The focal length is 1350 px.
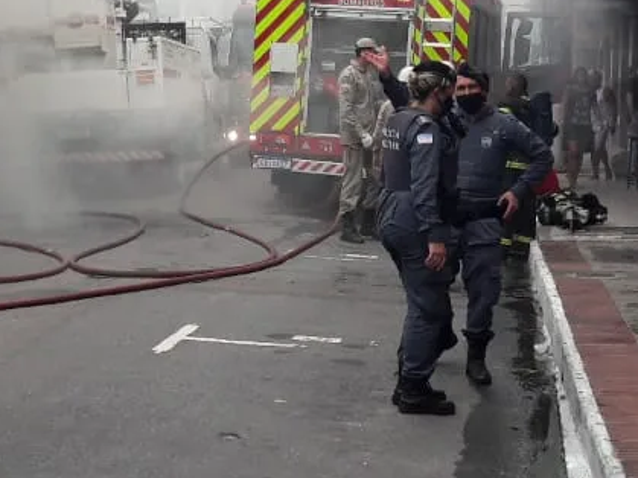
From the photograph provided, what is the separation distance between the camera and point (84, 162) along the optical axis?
16252 millimetres

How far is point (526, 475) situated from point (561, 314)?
8.84ft

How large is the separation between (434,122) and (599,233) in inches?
257

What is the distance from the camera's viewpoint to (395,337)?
27.0 feet

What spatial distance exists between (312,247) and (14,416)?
6162 mm

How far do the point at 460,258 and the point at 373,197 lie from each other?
618cm

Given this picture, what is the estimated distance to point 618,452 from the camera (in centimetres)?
506

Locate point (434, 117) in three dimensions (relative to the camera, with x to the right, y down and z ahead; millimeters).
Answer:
(547, -577, 6383)

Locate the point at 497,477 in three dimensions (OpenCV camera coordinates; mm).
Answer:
(692, 922, 5380)

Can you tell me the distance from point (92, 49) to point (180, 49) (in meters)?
2.72

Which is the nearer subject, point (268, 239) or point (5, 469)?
point (5, 469)

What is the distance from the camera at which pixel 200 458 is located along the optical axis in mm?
5458

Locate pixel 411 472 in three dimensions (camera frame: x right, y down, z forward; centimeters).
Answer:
(36, 91, 539)

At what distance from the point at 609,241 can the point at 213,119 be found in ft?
31.3

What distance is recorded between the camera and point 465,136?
22.4ft

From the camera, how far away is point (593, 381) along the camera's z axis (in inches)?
246

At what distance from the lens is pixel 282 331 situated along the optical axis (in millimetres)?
8268

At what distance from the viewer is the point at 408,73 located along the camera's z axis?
6925 mm

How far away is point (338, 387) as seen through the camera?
684 centimetres
